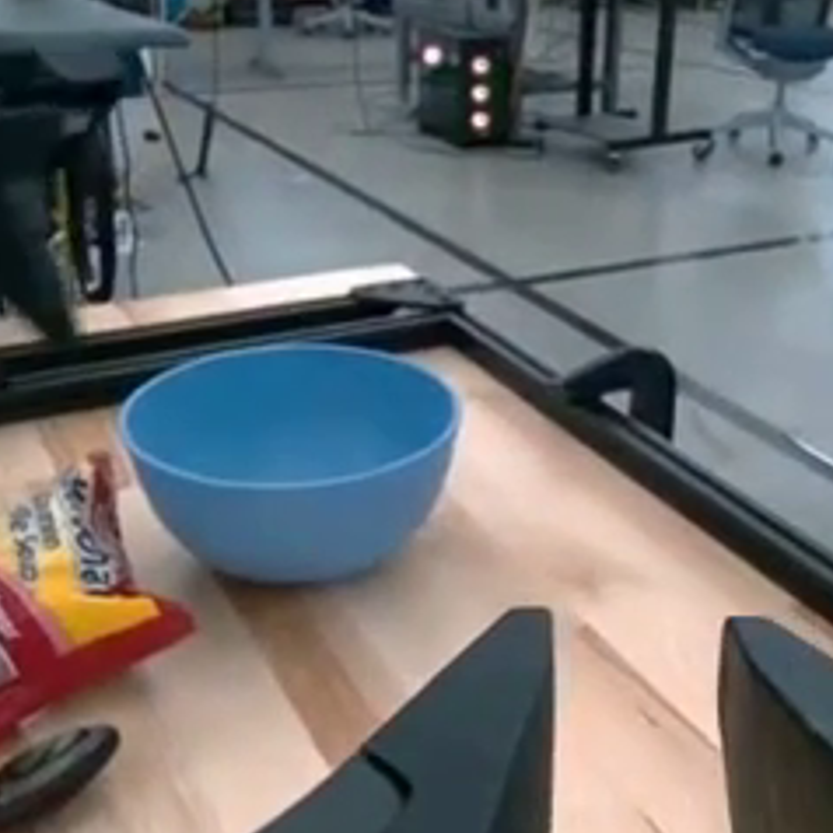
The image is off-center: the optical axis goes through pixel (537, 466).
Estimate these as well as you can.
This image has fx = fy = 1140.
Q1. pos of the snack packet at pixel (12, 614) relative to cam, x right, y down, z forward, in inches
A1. (-7.4, 2.1, 16.1)

